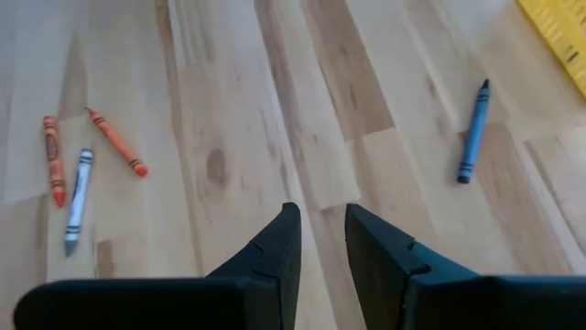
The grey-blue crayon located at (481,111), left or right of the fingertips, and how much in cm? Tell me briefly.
Something like 13.4 centimetres to the right.
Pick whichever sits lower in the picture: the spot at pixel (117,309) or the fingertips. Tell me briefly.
The spot at pixel (117,309) is lower in the picture.
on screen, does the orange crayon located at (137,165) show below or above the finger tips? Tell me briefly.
In the shot, the orange crayon located at (137,165) is above the finger tips.
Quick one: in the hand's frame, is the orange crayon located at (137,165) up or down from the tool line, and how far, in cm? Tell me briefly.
Move the gripper 3.4 centimetres down.
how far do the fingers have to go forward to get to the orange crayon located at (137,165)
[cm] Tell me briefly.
About 14.3 centimetres, forward only.
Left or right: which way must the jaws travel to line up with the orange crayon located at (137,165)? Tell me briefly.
Pretty sure it's left.
